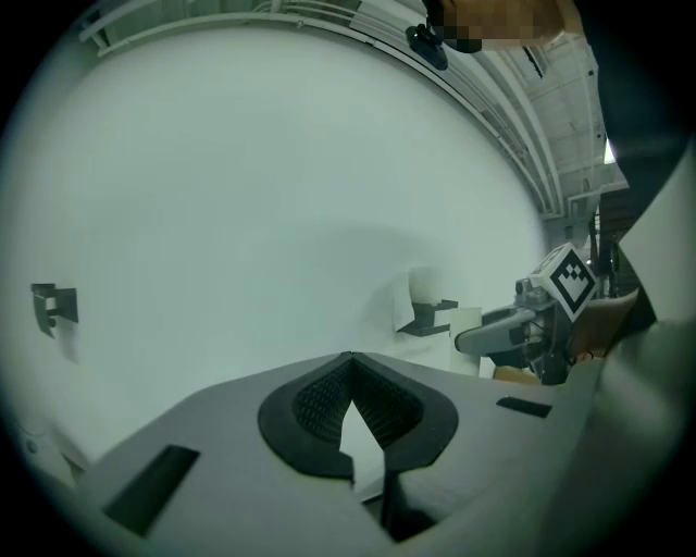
Question: Give me the range from the camera to pixel <201, 239>. (Unit: mm) Answer in a sentence.
Answer: Its depth is about 280 mm.

Question: depth from camera for pixel <312, 353>
(Unit: mm) Answer in a sentence.
Answer: I'd estimate 372 mm.

Question: What's the camera-distance offset of pixel <457, 180> beyond pixel <333, 208>? (Unit: mm) Tell me briefly.
Answer: Roughly 220 mm farther from the camera.

Question: Which of these two is further from the camera: pixel <290, 172>, pixel <452, 200>? Answer in a sentence.
Answer: The more distant is pixel <452, 200>.

